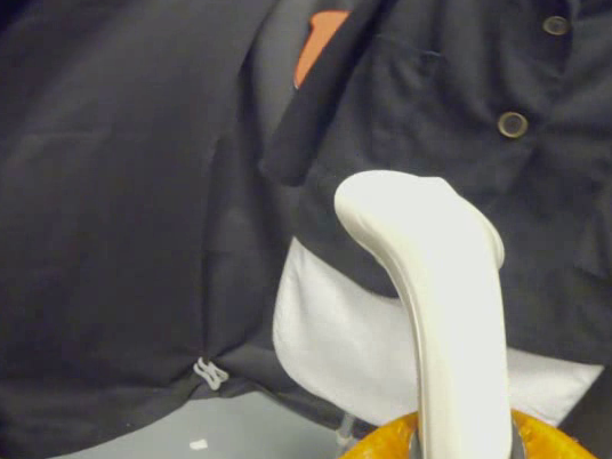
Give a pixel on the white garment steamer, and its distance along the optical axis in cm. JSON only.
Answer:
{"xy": [447, 351], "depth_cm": 10.2}

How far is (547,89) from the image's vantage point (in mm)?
238

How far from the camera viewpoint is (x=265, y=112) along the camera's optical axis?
36.33 inches

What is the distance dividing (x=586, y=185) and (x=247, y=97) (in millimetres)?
882

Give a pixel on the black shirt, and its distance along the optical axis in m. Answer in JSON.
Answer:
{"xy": [532, 133], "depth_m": 0.245}

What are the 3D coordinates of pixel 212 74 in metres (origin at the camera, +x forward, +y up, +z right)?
(0.828, 0.419, -0.270)

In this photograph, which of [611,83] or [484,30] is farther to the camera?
[484,30]

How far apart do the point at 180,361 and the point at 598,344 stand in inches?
51.64

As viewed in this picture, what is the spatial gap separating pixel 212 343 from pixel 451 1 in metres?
1.317

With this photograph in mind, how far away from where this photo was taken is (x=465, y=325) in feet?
0.340

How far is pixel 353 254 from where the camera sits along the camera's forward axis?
336 millimetres

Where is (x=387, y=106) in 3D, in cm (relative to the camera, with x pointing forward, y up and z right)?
(30.9, 12.4, 6.2)

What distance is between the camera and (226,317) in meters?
1.235

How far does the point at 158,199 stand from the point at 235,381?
0.930 metres

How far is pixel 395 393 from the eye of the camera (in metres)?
0.332

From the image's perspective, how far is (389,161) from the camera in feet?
1.021

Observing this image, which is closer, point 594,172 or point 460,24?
point 594,172

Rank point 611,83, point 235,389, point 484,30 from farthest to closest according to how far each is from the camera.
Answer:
point 235,389 → point 484,30 → point 611,83

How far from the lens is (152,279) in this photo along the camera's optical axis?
1011 millimetres
